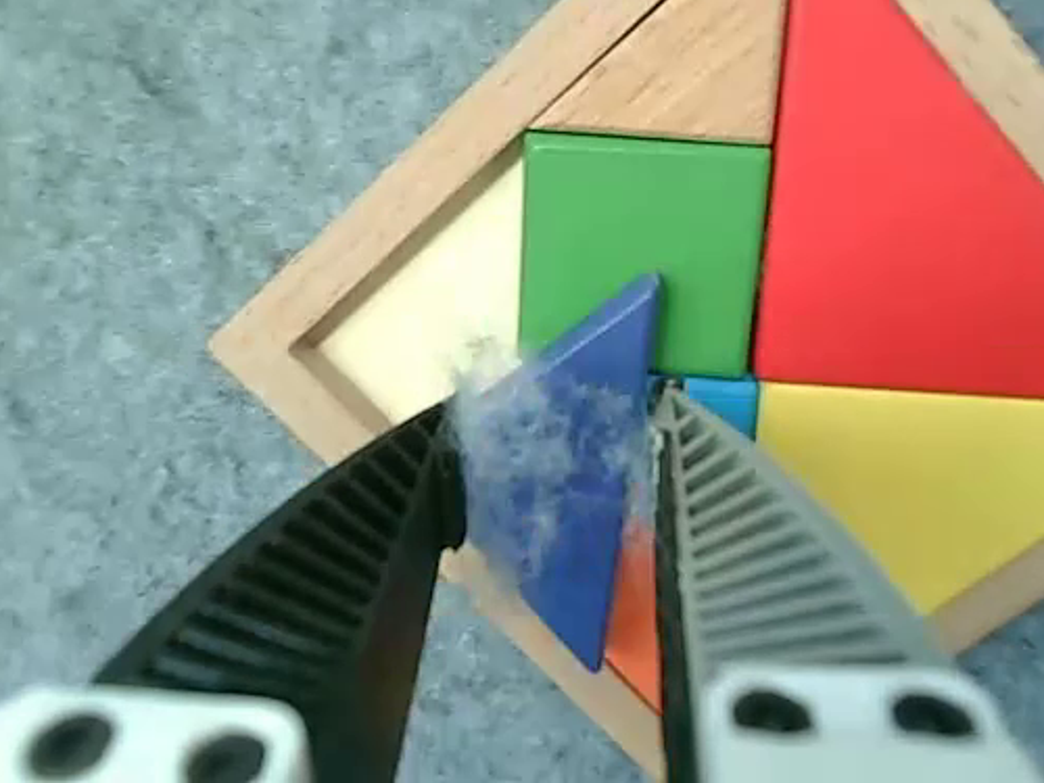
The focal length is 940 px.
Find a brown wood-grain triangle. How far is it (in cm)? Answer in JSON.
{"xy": [700, 55], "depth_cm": 13.0}
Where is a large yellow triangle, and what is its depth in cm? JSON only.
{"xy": [940, 481], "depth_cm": 14.5}
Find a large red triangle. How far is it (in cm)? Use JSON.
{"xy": [919, 199], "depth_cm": 13.3}
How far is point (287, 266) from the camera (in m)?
0.145
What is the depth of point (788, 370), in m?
0.142
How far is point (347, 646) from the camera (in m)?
0.088
